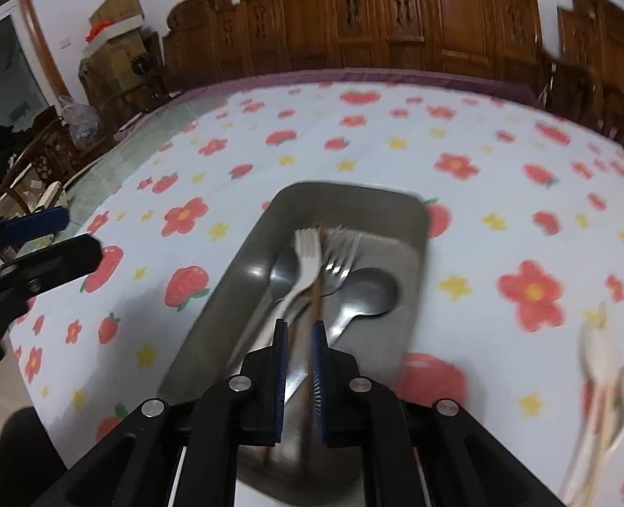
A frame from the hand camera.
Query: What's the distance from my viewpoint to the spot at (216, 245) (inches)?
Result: roughly 11.0 in
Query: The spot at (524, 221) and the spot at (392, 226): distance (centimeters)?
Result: roughly 15.2 cm
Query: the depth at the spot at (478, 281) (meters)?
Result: roughly 0.199 m
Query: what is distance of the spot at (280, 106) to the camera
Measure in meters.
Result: roughly 0.515 m
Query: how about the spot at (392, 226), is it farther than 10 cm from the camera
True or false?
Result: true
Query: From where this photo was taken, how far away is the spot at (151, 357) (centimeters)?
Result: roughly 20.6 cm
